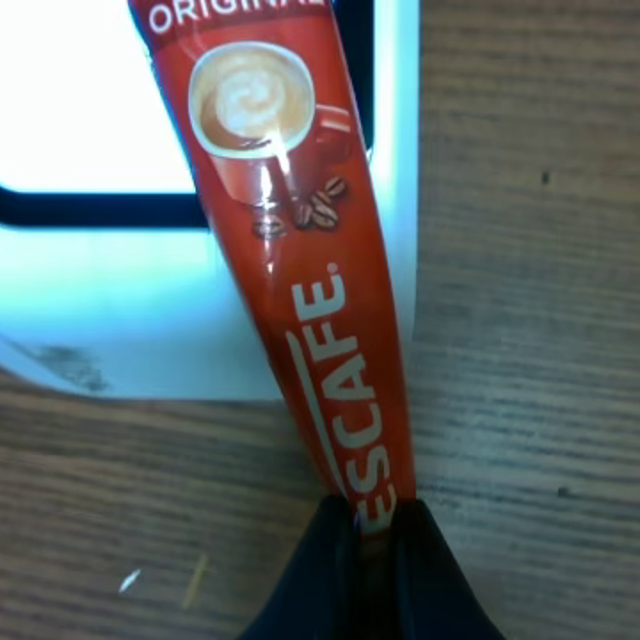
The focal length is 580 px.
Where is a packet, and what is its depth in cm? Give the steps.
Location: (248, 54)
Opposite edges: (235, 275), (379, 223)
Size in pixels = sqrt((379 - 235)^2 + (275 - 223)^2) = 153 px
Actual size: about 2.0 cm
Distance = focal length * actual size / size in pixels = 580 * 2.0 / 153 = 7.6 cm
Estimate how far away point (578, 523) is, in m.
0.146
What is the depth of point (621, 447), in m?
0.151
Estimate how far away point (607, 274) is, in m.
0.162
